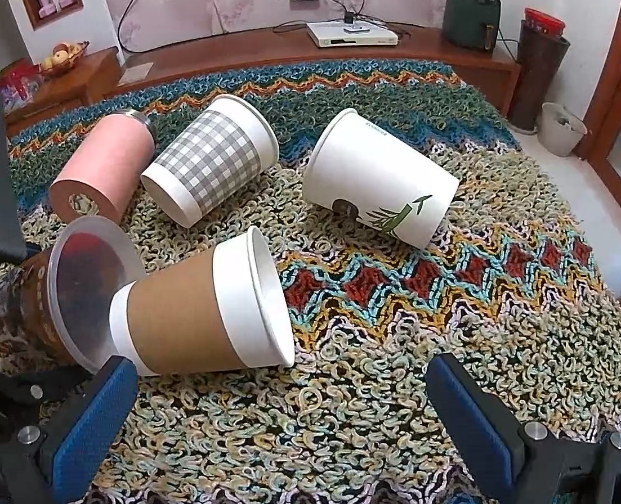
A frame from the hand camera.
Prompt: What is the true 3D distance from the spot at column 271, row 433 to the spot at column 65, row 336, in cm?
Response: 11.6 centimeters

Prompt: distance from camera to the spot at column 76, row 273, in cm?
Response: 15.1 centimeters

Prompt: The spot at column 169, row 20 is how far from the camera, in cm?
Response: 119.4 centimeters

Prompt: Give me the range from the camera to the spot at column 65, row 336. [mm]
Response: 131 millimeters

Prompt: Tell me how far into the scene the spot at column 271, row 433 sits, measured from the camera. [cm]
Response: 16.5 centimeters

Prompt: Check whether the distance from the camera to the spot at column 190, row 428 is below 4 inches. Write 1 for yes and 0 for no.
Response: 0

